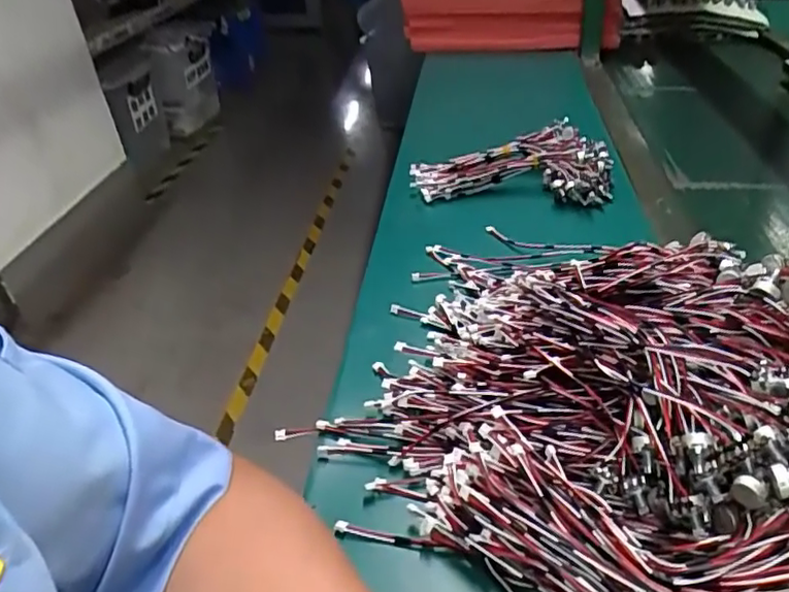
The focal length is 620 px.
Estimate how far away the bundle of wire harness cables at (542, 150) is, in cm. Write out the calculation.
Endpoints: (410, 165), (612, 170)
Physical span ≈ 24.9 cm
Apparent span = √((612 − 410)² + (170 − 165)²) = 202 px
Distance from the camera = focal length × physical span ÷ apparent span = 620 × 24.9 ÷ 202 = 76.4 cm
